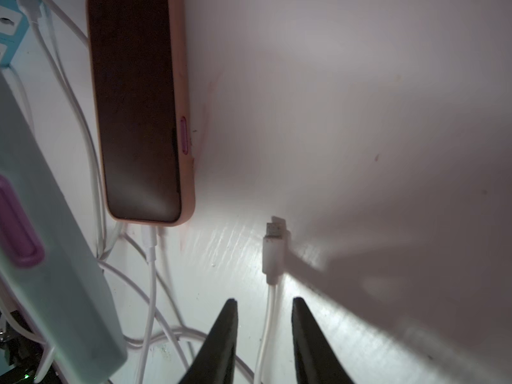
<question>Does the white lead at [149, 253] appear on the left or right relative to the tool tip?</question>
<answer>left</answer>
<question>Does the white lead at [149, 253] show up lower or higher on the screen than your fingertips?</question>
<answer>higher</answer>
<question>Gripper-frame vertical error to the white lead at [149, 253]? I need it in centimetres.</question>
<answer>down: 2.1 cm</answer>
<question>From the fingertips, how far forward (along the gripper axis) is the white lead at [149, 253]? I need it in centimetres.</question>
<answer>approximately 5.7 cm</answer>
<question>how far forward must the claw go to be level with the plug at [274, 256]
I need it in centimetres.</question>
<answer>approximately 2.2 cm</answer>
